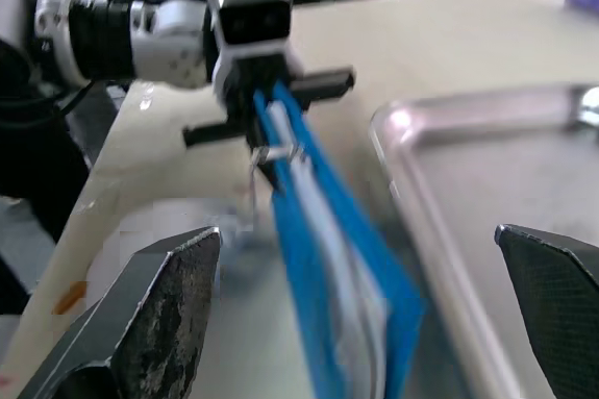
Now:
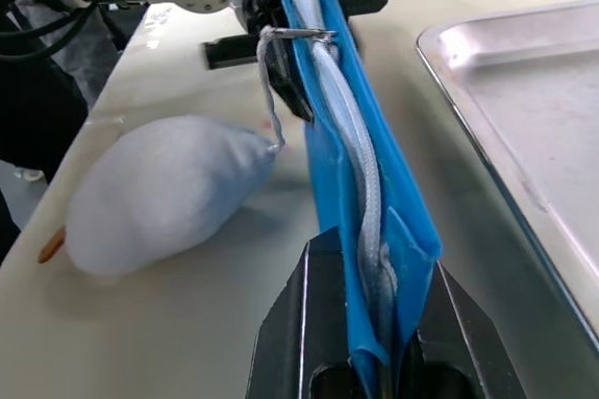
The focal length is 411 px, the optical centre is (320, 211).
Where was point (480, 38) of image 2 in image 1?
[425, 115]
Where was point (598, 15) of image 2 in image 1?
[519, 98]
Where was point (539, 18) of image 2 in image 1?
[471, 100]
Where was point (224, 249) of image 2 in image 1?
hidden
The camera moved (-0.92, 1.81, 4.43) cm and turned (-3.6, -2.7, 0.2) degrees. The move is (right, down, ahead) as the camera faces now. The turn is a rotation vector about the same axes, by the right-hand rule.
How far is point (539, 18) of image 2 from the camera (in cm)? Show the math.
Match in image 1: (471, 100)
Lens distortion: small
Corrected for the turn = (471, 100) rotated by (3.6, 2.7, -0.2) degrees = (496, 69)
Disparity in y = 69 - 18 = 51 px
Pixels from centre = 69 - 211 = -142 px
Depth = (focal length · move down - pixels from centre · move ahead) / disparity = (411 · 1.81 - (-142) · 4.43) / 51 = (743.91 - (-629.06)) / 51 = 1372.97 / 51 = 26.9 cm
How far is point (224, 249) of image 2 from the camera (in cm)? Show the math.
Match in image 1: hidden, so can't triangulate
Depth ≈ 17.9 cm
